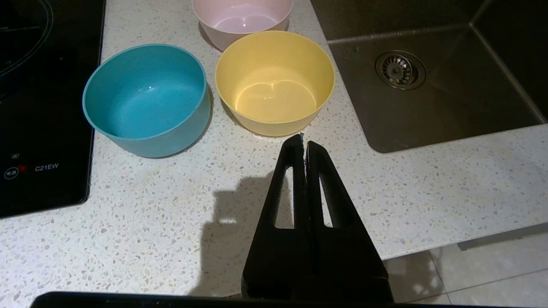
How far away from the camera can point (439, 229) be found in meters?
0.257

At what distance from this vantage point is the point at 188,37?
1.138 ft

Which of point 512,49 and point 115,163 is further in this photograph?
point 512,49

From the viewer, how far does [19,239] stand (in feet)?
0.813

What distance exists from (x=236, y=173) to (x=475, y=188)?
0.776 ft

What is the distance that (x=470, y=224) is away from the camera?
0.850ft

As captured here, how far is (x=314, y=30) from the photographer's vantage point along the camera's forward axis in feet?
1.191

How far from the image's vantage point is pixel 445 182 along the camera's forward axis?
0.905 feet

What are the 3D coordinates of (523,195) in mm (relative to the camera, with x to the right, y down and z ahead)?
(246, 38, 272)

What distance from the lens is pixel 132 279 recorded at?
0.236 metres

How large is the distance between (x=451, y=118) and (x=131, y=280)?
2.114ft

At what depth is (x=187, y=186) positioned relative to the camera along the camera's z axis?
26.9cm

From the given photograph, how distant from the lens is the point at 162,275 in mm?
238

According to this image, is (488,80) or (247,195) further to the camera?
(488,80)

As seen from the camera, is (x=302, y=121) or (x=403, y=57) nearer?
(x=302, y=121)

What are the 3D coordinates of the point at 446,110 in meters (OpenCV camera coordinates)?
(0.375, -0.101, 0.601)

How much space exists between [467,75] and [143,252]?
2.436 feet

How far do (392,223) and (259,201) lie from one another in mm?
126

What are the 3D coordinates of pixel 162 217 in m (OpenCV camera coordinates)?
(-0.104, 0.056, 0.258)

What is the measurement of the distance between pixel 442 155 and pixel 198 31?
0.321 metres

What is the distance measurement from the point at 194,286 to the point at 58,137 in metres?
0.210
